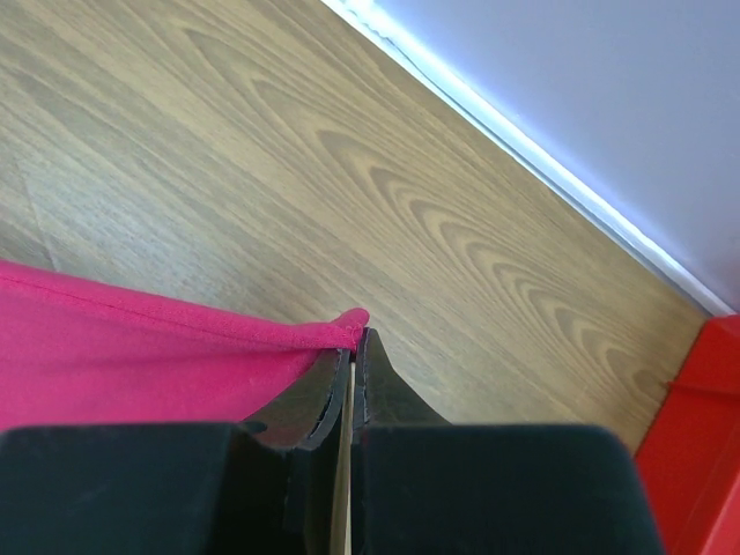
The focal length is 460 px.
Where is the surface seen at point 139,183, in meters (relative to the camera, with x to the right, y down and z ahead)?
(-0.122, -0.051, 0.237)

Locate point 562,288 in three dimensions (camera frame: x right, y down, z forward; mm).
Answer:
(115, 5, 275)

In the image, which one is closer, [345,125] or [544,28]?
[544,28]

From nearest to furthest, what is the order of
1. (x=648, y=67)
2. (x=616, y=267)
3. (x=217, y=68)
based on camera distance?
1. (x=648, y=67)
2. (x=217, y=68)
3. (x=616, y=267)

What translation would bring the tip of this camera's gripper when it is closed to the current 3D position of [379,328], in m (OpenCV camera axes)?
(0.009, 0.007, 0.102)

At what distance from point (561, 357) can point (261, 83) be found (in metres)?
0.234

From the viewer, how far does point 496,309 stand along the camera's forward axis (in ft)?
0.871

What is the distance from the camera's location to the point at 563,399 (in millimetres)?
267

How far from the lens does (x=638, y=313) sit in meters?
0.283

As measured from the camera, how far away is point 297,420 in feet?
0.258

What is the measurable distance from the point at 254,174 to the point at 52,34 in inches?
4.98

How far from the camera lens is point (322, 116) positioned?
259 mm

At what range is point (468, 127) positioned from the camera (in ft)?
0.905

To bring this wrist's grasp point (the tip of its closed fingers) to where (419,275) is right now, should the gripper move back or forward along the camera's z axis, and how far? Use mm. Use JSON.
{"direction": "forward", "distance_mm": 110}

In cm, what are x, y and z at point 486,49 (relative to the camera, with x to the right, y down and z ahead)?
(6.3, -12.8, 25.0)

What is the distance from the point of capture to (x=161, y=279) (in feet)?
0.767

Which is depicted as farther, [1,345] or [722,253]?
[722,253]

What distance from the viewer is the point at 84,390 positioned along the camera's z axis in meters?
0.204

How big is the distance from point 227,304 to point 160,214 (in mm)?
59

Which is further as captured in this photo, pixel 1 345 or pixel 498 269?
pixel 498 269

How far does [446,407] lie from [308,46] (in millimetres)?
220

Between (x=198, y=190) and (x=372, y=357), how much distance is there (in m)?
0.171

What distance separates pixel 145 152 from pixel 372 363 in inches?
7.74

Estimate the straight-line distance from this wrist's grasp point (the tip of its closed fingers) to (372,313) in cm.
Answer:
10.3

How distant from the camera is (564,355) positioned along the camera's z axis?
0.270 m

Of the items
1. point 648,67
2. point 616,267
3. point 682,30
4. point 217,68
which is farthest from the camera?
point 616,267

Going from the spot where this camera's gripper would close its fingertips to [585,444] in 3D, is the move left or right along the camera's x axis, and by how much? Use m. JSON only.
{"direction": "right", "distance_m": 0.021}
